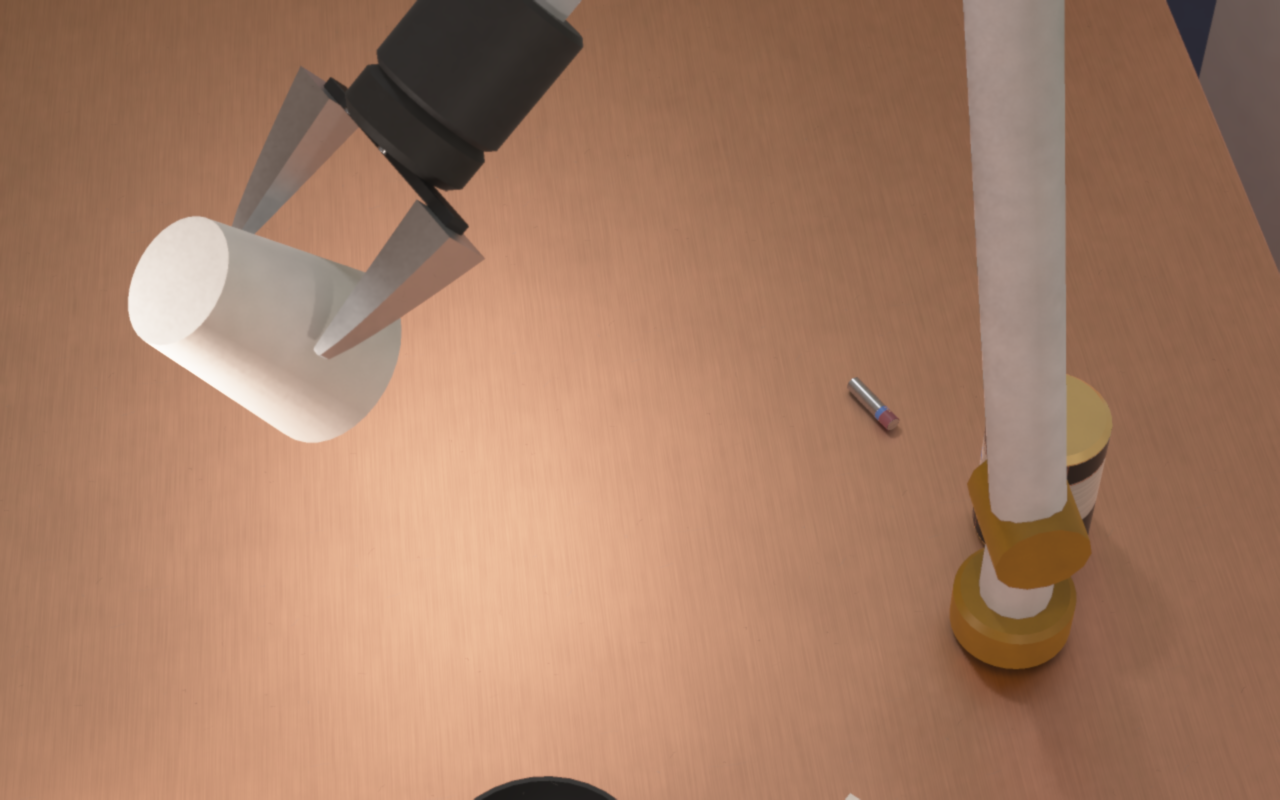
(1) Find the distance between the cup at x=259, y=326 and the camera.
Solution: It's about 0.96 m away.
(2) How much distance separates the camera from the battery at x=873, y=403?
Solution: Its depth is about 1.43 m.
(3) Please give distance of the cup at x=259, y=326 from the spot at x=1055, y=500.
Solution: About 0.48 m, straight-line.
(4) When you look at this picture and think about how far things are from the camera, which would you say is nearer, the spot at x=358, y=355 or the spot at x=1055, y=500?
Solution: The spot at x=358, y=355 is nearer.
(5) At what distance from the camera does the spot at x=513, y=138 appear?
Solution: Estimated at 1.62 m.
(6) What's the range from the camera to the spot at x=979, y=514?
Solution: The camera is 1.25 m from the spot at x=979, y=514.
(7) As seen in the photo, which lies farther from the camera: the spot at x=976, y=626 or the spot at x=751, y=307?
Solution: The spot at x=751, y=307, I'd say.
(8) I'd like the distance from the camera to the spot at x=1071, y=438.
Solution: Around 1.28 m.
